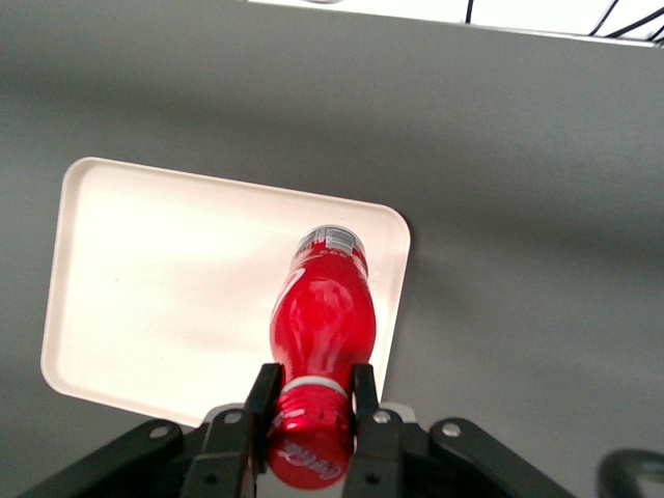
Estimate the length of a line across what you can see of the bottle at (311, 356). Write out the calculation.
Real size: about 3.9 cm
Edges: (274, 356), (369, 358)
Apparent size = sqrt((369 - 274)^2 + (358 - 356)^2) = 95 px
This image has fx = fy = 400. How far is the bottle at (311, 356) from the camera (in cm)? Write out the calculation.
Depth = focal length * real size / apparent size = 400 * 3.9 / 95 = 16.4 cm
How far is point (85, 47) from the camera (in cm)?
44.1
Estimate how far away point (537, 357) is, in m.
0.40
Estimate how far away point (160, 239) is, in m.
0.44
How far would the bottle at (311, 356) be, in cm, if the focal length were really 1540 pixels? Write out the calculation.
Depth = focal length * real size / apparent size = 1540 * 3.9 / 95 = 63.2 cm
